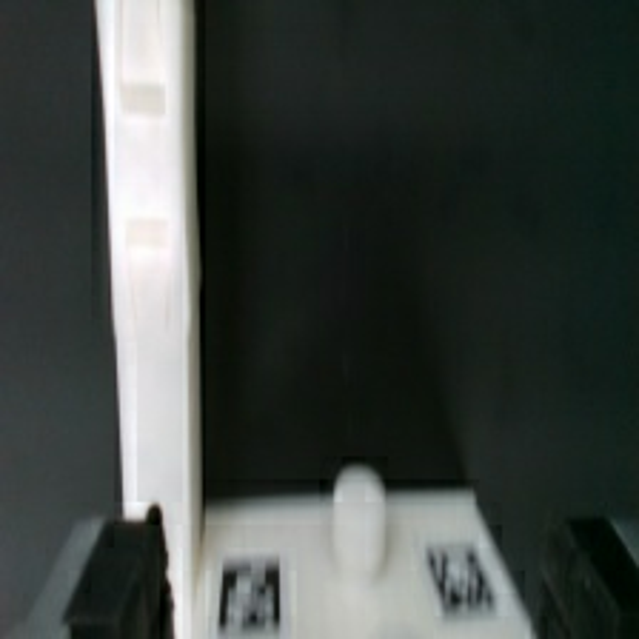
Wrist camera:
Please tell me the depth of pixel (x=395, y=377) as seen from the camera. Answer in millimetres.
Roughly 187 millimetres
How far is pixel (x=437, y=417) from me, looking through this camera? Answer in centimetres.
Roughly 19.3 centimetres
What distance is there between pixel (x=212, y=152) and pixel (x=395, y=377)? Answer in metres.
Roughly 0.088 metres
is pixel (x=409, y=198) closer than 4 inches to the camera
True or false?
False
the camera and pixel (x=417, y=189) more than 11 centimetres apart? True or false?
True
